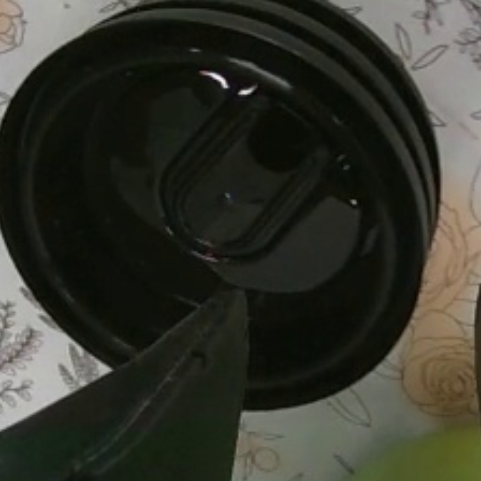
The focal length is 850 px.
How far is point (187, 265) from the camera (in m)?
0.197
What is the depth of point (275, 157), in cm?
17.4
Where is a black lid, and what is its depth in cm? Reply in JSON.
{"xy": [230, 136], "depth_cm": 17.3}
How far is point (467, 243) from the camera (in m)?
0.219
